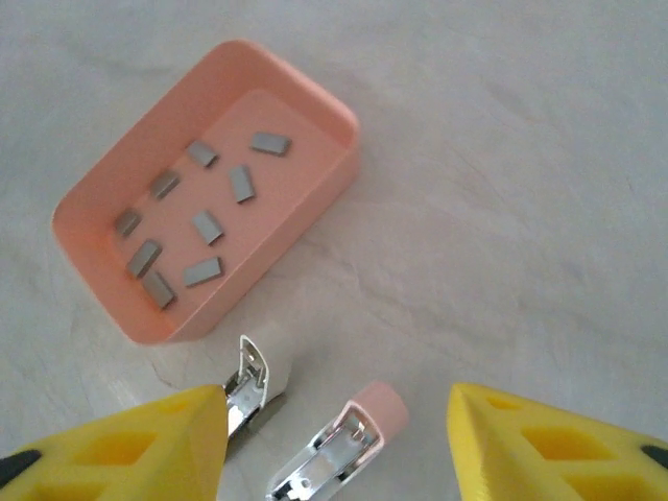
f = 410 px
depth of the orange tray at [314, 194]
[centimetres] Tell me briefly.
Approximately 23.2 centimetres.
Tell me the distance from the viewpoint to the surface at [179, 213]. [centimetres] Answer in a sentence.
That's 29.2 centimetres.
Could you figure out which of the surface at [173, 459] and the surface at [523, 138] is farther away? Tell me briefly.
The surface at [523, 138], I'd say.
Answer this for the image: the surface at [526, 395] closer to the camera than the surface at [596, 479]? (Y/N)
N.
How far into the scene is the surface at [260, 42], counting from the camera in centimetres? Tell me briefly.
Depth: 32.5 centimetres.
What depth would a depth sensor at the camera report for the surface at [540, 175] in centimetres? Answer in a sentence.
It's roughly 24.4 centimetres from the lens.
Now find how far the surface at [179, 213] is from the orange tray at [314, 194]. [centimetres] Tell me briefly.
Roughly 11.6 centimetres in a straight line.
